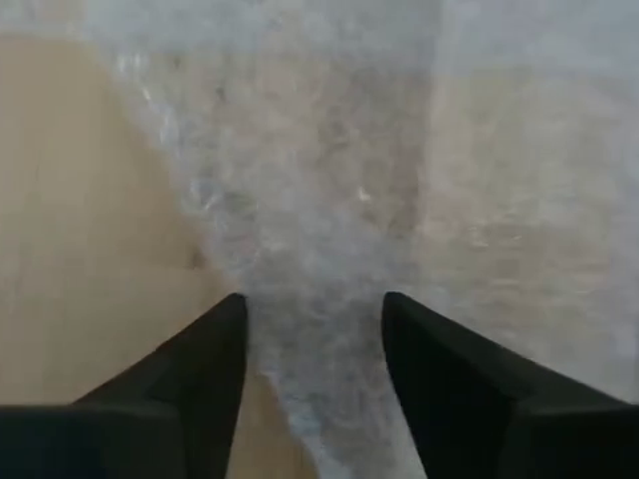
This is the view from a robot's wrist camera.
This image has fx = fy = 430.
**Question:** Is distance camera to point (521, 254) smaller than 27 centimetres? (yes/no)
**Answer:** Yes.

**Question:** Between point (521, 254) and point (63, 166), how far is it, in centimeters?
**Answer:** 12.5 centimetres.

**Question:** Please tell me the depth of point (301, 245) as seen from the camera. (Unit: centimeters)
**Answer:** 11.4 centimetres.

**Question:** Range to point (79, 353), in centimeters?
**Answer:** 10.1 centimetres.

